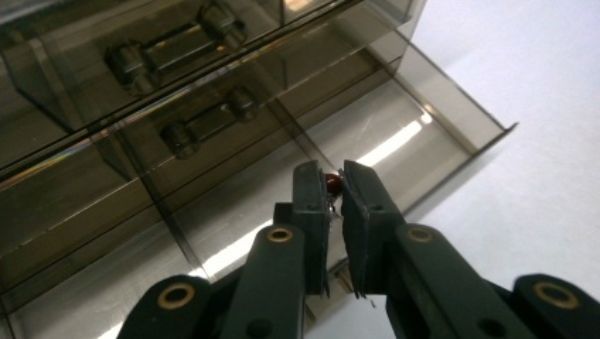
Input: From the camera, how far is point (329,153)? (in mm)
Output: 164
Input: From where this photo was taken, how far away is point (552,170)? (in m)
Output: 0.16
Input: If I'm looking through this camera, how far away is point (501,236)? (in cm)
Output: 15
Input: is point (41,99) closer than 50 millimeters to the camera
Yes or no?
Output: No
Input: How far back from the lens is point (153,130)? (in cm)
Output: 10
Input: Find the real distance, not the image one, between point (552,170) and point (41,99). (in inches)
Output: 9
